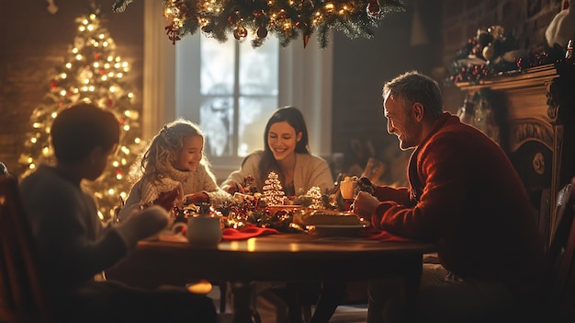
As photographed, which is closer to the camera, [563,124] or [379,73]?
[563,124]

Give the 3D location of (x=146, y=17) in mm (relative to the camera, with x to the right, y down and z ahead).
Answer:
(-1178, -1197, 6816)

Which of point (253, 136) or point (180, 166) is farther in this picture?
point (253, 136)

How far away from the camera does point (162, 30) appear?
6.84 meters

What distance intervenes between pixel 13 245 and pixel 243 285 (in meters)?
0.66

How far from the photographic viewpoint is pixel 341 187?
340 centimetres

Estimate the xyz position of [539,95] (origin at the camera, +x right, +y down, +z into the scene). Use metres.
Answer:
(1.55, -0.41, 5.00)

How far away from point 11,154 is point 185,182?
3.33 metres

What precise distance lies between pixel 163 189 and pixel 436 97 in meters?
1.45

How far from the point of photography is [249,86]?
709 cm

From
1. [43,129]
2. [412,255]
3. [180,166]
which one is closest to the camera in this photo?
[412,255]

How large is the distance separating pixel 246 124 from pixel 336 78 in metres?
0.87

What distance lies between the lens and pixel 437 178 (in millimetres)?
2668

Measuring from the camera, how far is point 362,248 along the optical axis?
97.4 inches

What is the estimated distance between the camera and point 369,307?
3.24 m

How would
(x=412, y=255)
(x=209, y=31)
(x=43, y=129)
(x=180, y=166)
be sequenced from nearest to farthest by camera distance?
(x=412, y=255) < (x=209, y=31) < (x=180, y=166) < (x=43, y=129)

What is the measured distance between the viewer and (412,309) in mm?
2539

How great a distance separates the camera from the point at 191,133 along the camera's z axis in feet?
13.0

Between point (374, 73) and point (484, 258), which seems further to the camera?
point (374, 73)

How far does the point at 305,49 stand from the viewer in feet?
22.9

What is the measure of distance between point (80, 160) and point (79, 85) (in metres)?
4.20

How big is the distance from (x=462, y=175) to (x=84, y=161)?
1.20m

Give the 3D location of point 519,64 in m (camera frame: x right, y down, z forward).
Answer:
(1.39, -0.58, 4.90)
